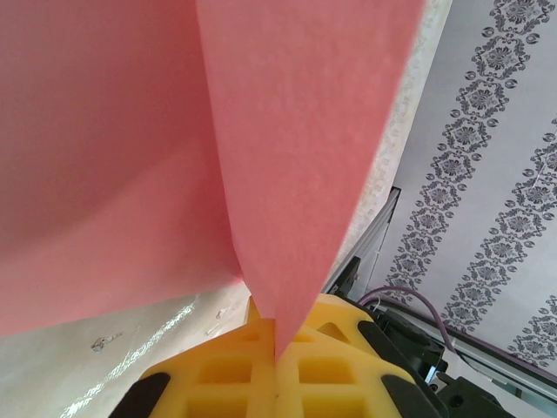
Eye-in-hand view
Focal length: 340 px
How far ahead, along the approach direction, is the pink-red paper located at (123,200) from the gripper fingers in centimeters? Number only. 2.9
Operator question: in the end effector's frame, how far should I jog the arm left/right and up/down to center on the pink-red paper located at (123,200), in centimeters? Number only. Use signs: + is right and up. [-4.9, 2.8]
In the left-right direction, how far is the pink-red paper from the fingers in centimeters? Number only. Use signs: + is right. -4.9
